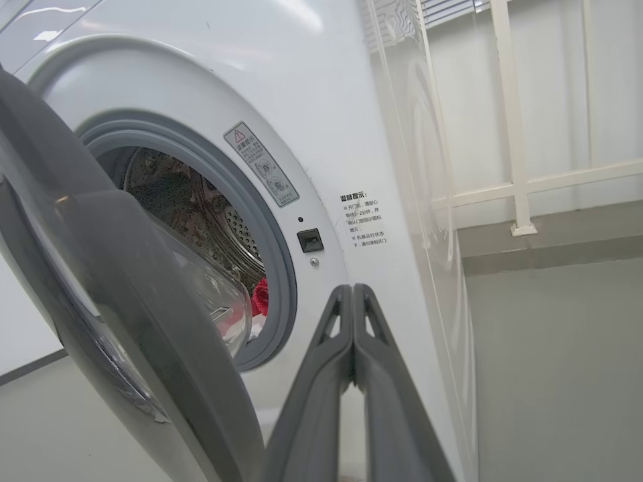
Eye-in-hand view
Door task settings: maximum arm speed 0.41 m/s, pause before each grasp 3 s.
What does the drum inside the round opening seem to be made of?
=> Shiny perforated metal
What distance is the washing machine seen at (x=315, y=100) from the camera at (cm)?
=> 24.1
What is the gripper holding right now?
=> Nothing
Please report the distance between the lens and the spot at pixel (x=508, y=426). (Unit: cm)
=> 52.6
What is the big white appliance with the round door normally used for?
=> It is used for washing clothes and other laundry.
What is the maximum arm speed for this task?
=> 0.41 m/s
